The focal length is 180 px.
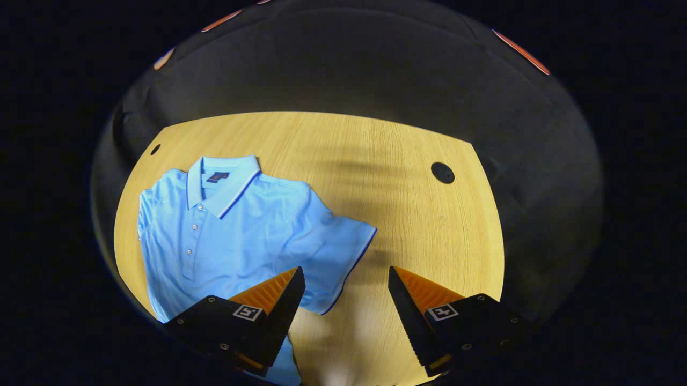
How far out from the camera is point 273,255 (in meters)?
0.185

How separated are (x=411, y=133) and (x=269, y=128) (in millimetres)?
289

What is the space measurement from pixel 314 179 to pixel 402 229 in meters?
0.144

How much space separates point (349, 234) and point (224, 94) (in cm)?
43.8

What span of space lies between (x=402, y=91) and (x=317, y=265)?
329 millimetres

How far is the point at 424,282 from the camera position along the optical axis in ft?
0.350

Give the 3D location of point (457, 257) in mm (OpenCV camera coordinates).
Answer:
(161, 96, 194)

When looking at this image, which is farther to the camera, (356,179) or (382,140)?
(382,140)

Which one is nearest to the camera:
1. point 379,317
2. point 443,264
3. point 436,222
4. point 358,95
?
point 379,317

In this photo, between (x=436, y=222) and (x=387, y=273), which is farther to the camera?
(x=436, y=222)

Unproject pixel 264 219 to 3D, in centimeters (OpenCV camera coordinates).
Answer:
(-10.6, 3.2, 20.8)

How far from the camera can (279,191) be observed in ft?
0.756

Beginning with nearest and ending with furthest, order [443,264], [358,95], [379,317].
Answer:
[379,317], [443,264], [358,95]

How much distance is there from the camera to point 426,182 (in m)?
0.255

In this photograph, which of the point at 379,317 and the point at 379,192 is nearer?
the point at 379,317

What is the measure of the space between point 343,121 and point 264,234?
275 millimetres

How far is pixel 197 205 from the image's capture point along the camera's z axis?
20.4cm

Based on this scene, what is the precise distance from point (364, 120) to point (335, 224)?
25.0 centimetres

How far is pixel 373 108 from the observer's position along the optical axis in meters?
0.291

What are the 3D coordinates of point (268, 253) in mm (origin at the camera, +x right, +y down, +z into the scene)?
(-92, 77, 185)

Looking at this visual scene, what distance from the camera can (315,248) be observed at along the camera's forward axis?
194mm

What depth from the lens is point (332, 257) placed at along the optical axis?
19.0cm

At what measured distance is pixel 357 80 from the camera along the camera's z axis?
8.98 inches
